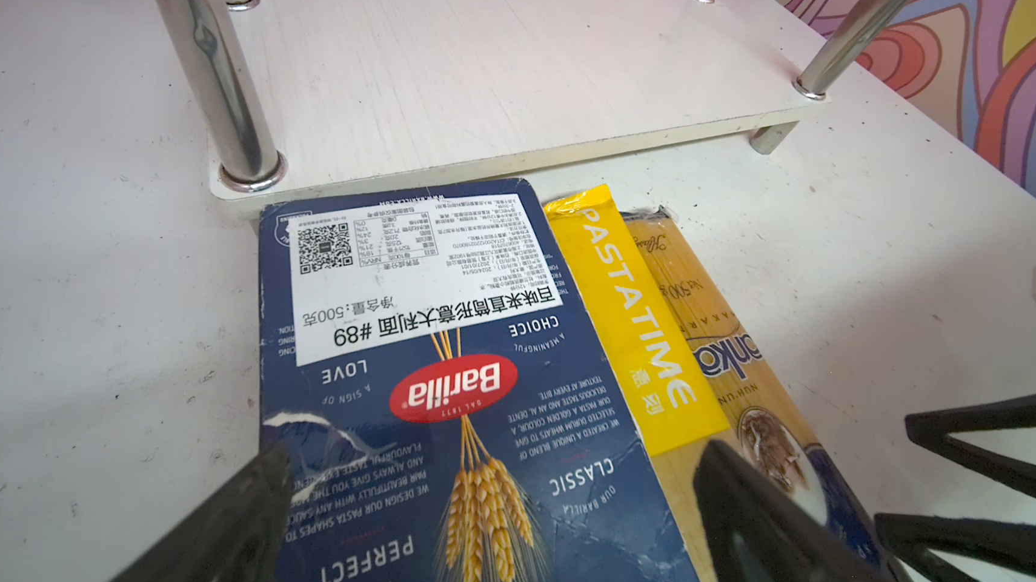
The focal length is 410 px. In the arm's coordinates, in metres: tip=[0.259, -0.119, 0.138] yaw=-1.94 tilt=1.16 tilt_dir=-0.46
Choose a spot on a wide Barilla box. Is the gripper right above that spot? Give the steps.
Wide Barilla box: pixel (441, 415)
Where the gripper would land: (457, 506)
Offset right in the picture ~ -0.008 m
Offset up in the picture ~ 0.026 m
Picture right, in the arm's axes = (cos(yaw), sin(yaw)) = (cos(-1.94), sin(-1.94)) = (-0.361, -0.933)
Picture up, in the arm's axes = (-sin(yaw), cos(yaw)) = (0.933, -0.361)
Move = offset right * picture right + offset up * picture up = -0.008 * (-0.361, -0.933) + 0.026 * (0.933, -0.361) = (0.027, -0.002) m
Target = tip + move = (0.259, -0.119) + (0.027, -0.002) = (0.286, -0.121) m
Distance to move = sqrt(0.027**2 + (-0.002)**2) = 0.027 m
Lined up (within 0.02 m)? 0.027 >= 0.02, so no
